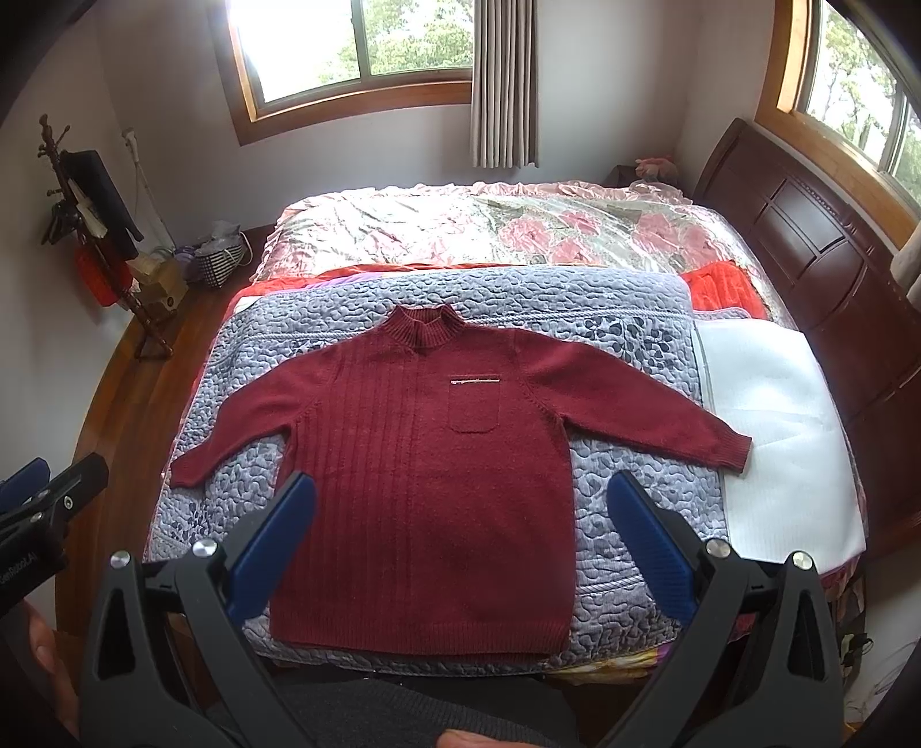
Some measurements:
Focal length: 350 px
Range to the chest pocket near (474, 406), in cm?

58.7 centimetres.

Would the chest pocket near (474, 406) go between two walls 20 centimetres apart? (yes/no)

Yes.

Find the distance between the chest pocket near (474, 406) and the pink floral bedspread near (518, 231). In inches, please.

34.6 inches.

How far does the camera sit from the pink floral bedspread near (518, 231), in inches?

47.7 inches.

